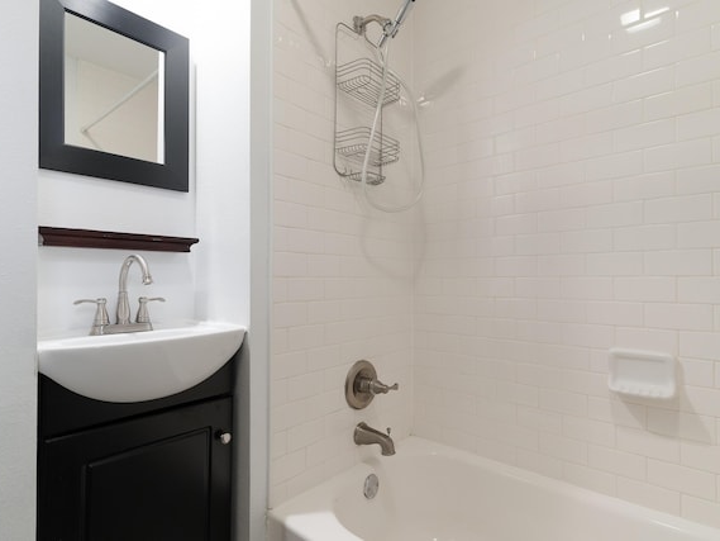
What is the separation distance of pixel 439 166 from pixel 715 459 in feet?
4.81

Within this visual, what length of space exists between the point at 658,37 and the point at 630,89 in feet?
0.56

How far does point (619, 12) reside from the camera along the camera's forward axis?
141 centimetres

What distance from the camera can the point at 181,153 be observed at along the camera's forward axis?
1.41 metres

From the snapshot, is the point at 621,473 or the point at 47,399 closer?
the point at 47,399

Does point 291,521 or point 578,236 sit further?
point 578,236

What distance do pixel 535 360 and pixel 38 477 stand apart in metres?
1.59

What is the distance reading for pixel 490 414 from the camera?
1.72m

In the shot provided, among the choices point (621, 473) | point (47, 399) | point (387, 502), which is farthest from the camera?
point (387, 502)

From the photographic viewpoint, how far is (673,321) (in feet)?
4.27

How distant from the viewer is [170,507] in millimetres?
1125

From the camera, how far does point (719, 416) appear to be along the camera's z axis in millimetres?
1231

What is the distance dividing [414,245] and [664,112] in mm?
1084

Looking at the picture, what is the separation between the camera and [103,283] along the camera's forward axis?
1.25m

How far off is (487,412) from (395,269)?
75cm

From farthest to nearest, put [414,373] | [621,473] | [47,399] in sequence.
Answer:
[414,373] → [621,473] → [47,399]

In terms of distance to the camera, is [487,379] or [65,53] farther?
[487,379]

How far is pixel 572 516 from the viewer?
144 centimetres

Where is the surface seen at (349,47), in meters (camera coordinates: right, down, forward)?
(-0.04, -0.93, 1.66)

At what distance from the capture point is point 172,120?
139cm

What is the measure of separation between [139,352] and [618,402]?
1536mm

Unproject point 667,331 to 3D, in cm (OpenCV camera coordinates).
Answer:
(102, 20, 131)

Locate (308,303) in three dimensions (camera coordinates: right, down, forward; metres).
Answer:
(-0.19, 0.12, 1.46)
